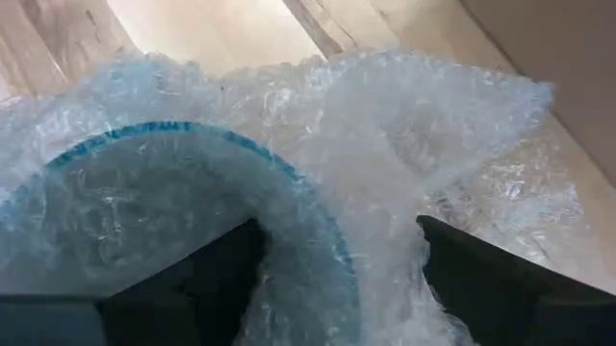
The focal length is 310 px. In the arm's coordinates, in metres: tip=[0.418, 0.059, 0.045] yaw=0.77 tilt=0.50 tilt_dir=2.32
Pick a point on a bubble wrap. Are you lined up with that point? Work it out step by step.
Bubble wrap: pixel (152, 178)
Spot straight below the gripper: (328, 224)
Gap right in the image ≈ -0.060 m
Gap up in the image ≈ 0.015 m
Image right, in the arm's axes = (cos(yaw), sin(yaw)) = (cos(0.77), sin(0.77)) = (0.718, 0.696)
Image up, in the arm's axes = (-sin(yaw), cos(yaw)) = (-0.696, 0.718)
Move = gap right * image right + gap up * image up = -0.060 * (0.718, 0.696) + 0.015 * (-0.696, 0.718) = (-0.054, -0.031) m
Target = tip + move = (0.418, 0.059) + (-0.054, -0.031) = (0.364, 0.028) m
Length of the move = sqrt((-0.054)^2 + (-0.031)^2) = 0.062 m
Lined up (within 0.02 m)? 0.062 >= 0.02, so no
